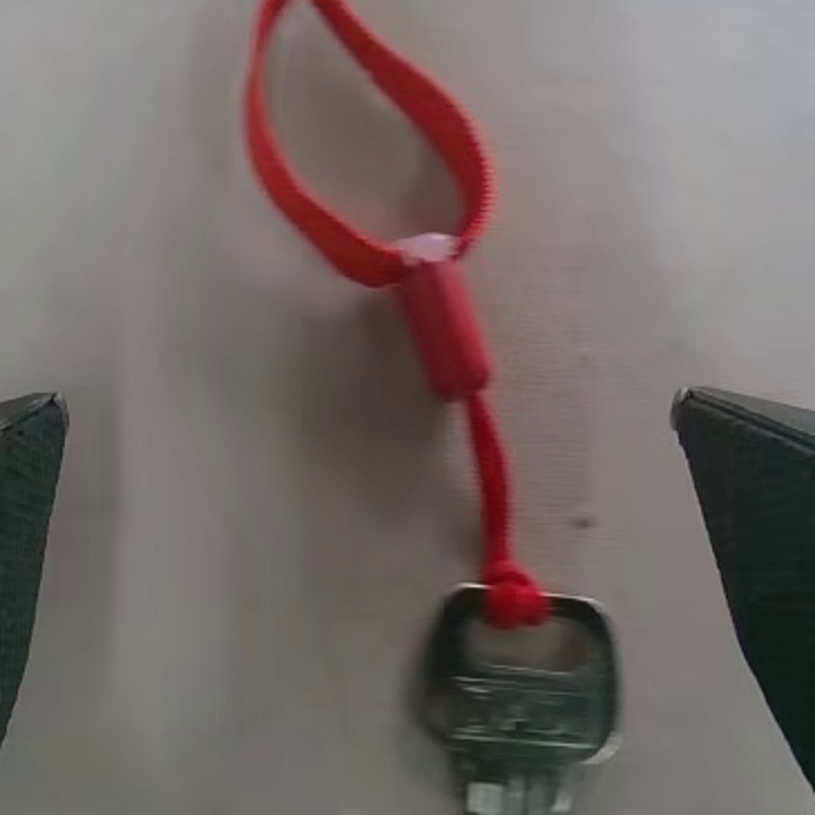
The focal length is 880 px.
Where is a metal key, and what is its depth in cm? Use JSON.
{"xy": [516, 729], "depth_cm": 10.2}
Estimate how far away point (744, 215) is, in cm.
13.1
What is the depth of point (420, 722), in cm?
10.3
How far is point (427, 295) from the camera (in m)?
0.11
